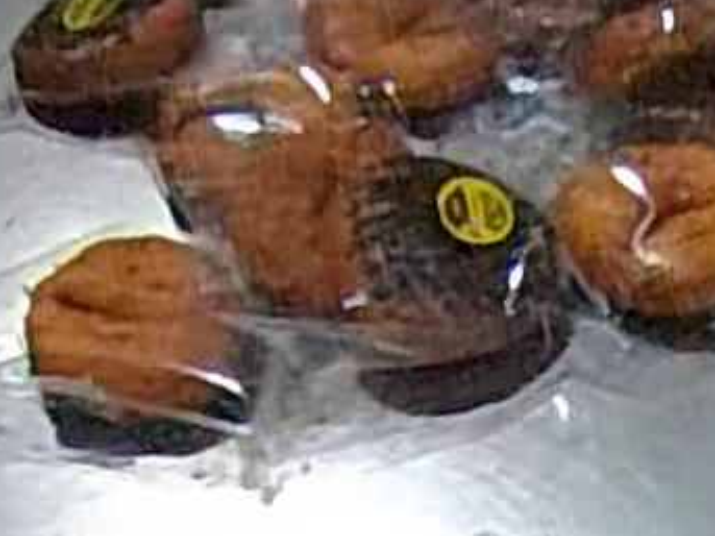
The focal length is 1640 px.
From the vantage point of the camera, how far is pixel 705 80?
29.55 inches

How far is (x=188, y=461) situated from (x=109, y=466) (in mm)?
35

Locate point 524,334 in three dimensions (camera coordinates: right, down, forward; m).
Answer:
(0.069, 0.028, 0.681)

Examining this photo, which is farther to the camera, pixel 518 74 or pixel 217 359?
pixel 518 74

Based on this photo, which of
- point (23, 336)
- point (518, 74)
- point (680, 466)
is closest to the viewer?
point (680, 466)

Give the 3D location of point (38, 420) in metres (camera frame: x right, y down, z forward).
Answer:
(-0.136, 0.065, 0.704)

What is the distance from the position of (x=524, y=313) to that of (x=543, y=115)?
14.0 cm

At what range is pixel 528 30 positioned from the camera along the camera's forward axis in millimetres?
806

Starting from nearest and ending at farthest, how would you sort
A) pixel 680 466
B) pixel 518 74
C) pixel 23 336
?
pixel 680 466
pixel 23 336
pixel 518 74

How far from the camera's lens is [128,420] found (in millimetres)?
687

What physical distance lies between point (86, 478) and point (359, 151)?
0.600 ft

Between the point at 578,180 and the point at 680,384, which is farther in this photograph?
the point at 578,180

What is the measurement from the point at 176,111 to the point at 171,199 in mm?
50

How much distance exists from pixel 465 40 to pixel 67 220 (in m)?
0.216

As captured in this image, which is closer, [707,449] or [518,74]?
[707,449]

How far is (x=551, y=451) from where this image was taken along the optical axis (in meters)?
0.657

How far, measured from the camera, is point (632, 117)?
0.755m

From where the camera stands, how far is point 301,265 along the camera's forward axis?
0.707 m

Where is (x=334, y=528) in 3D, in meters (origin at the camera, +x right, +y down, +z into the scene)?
(-0.009, 0.101, 0.635)

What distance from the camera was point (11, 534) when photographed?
2.170 ft

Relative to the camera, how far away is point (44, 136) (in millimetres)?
864

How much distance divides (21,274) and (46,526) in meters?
0.135

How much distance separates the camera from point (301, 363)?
0.678 meters
